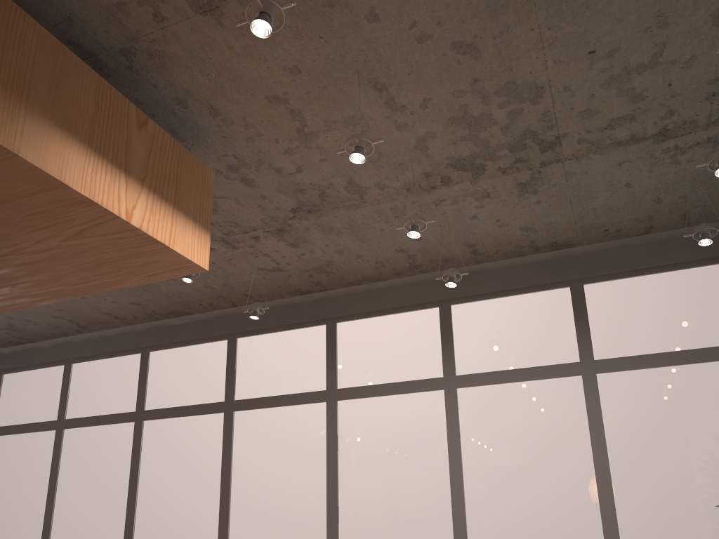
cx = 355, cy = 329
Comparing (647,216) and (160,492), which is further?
(160,492)

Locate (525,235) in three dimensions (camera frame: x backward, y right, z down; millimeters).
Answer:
(-4561, 1256, -694)

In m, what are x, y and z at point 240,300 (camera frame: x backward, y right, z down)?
(-5.73, -1.06, -0.27)

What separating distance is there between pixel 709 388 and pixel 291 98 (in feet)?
10.7

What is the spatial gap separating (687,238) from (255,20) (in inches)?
142

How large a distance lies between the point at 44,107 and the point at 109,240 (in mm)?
655

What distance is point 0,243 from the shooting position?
9.25ft

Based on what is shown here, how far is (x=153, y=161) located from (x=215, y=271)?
7.40 feet

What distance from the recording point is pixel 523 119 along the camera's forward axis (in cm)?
327

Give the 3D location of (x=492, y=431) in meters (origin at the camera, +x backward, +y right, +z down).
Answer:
(-4.61, 1.02, 0.76)

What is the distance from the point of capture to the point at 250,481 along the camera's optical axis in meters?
5.29

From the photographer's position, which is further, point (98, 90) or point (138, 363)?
point (138, 363)

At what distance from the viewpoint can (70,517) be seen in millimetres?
5948

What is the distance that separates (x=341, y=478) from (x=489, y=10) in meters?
3.54

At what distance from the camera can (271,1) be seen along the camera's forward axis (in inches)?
81.1

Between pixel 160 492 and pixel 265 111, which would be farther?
pixel 160 492

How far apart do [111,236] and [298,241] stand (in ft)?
6.38

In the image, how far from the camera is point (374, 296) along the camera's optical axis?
5275 millimetres

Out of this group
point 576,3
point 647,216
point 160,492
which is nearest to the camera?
point 576,3

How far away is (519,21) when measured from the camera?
2.64 m

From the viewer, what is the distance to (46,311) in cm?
593

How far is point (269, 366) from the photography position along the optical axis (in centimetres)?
555

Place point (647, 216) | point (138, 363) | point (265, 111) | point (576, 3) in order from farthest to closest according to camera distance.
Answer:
1. point (138, 363)
2. point (647, 216)
3. point (265, 111)
4. point (576, 3)
